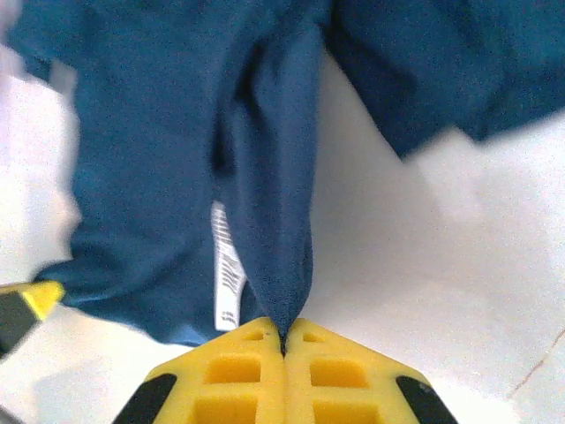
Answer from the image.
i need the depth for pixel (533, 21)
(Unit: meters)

0.155

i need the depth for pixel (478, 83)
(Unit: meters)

0.169

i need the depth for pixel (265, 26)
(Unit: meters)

0.202

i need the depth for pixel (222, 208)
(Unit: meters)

0.246

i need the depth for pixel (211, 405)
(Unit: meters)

0.059

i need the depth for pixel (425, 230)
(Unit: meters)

0.195

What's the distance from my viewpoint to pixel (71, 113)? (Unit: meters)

0.366

